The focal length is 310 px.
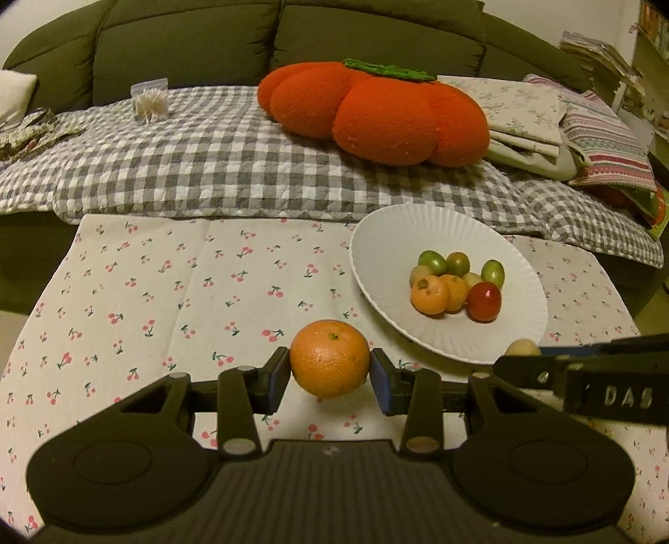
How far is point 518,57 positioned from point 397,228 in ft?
2.966

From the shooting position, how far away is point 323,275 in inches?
12.06

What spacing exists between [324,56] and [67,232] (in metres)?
0.726

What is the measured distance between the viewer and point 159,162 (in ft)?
1.101

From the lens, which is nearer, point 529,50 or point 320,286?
point 320,286

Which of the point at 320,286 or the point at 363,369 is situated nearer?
the point at 363,369

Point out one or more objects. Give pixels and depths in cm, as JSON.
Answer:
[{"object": "nubbly knitted cushion", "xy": [376, 113], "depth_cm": 32.2}, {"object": "thin printed cotton cloth", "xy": [167, 293], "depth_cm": 27.2}, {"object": "puckered checked quilt", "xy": [209, 167], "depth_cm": 34.6}, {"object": "orange", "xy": [329, 357], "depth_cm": 13.9}]

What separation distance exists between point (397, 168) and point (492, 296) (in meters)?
0.225

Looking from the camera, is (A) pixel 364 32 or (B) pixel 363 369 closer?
(B) pixel 363 369

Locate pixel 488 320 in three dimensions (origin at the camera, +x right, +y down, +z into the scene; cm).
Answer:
(15.2, 3.8, 27.0)

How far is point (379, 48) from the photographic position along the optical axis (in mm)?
658

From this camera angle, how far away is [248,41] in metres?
0.626

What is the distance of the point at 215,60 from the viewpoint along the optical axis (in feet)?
2.083

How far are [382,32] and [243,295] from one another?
803 mm

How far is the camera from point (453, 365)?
0.252 m

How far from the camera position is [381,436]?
203 millimetres

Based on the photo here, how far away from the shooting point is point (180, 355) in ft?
0.756

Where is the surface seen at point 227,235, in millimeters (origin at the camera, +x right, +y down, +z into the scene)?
(-118, -53, 341)
